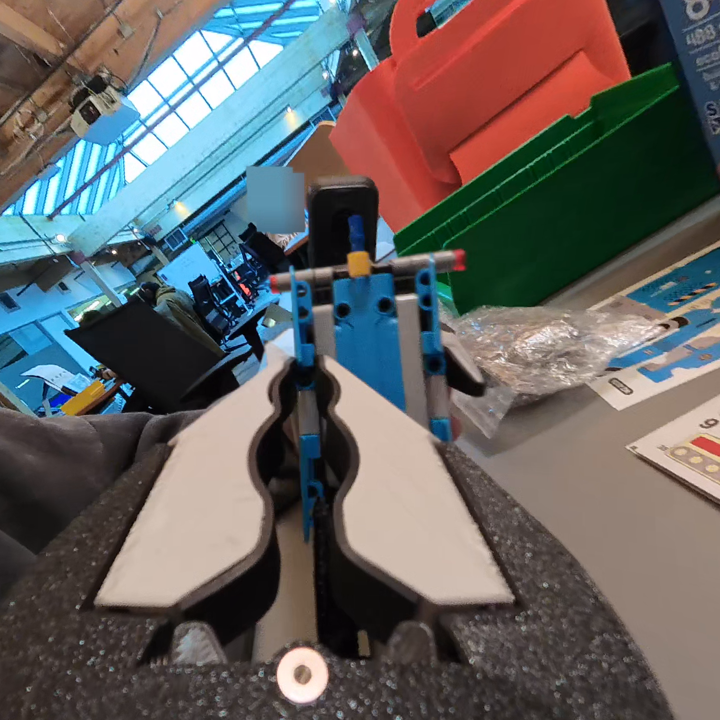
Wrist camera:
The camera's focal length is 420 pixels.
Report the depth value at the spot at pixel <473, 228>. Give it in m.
0.393m
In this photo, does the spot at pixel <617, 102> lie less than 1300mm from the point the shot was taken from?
Yes
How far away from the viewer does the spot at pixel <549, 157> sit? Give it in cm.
58.5cm
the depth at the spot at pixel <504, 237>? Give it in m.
0.403m
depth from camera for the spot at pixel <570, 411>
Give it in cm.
29.0cm
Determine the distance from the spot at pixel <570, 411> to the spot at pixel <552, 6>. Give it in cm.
51.6cm
